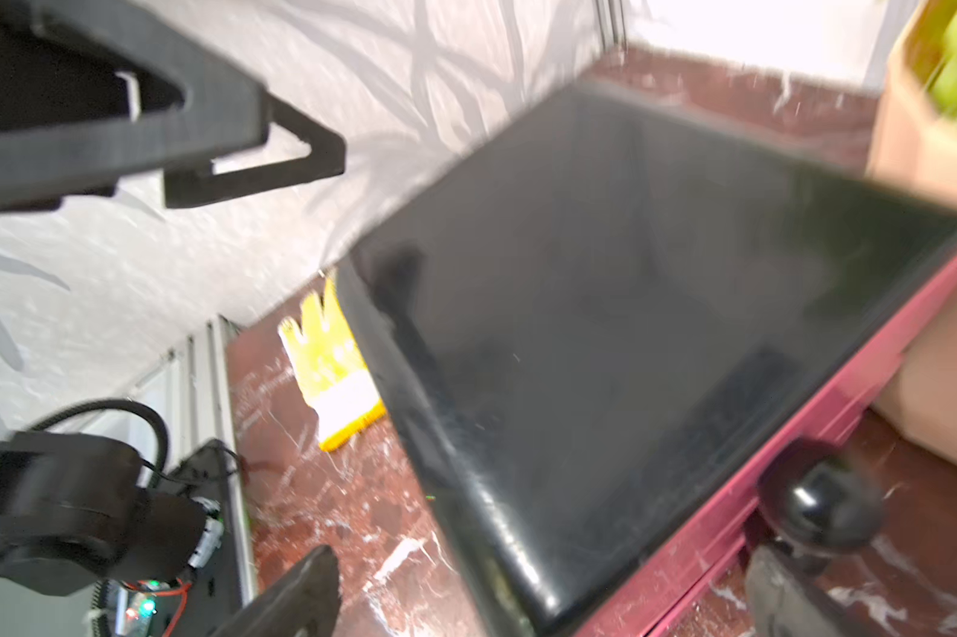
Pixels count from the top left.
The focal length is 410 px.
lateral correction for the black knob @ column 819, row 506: Right
